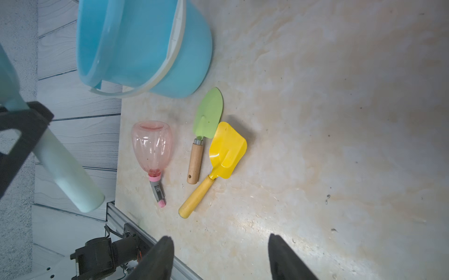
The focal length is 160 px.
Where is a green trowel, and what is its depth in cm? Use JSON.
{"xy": [209, 116], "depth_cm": 30.6}
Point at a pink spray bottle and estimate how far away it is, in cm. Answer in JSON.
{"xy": [152, 145], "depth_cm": 33.3}
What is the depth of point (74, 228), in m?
0.59
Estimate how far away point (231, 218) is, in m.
0.28
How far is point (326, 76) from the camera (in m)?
0.19
